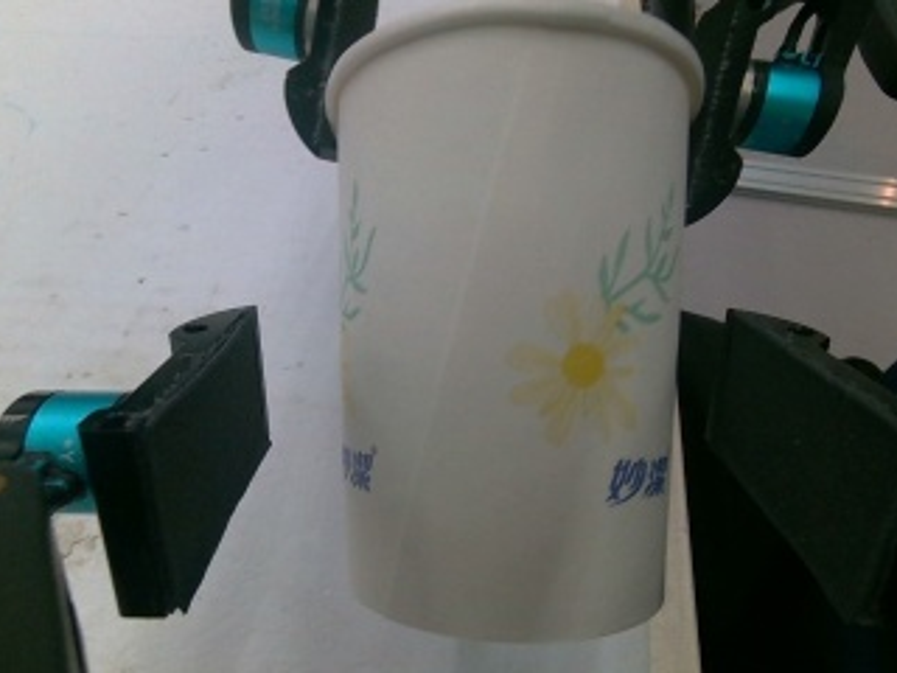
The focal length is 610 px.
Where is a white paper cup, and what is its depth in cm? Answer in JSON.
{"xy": [511, 107], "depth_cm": 6.8}
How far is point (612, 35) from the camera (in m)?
0.068
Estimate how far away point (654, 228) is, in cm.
7.4
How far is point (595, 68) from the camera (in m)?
0.068
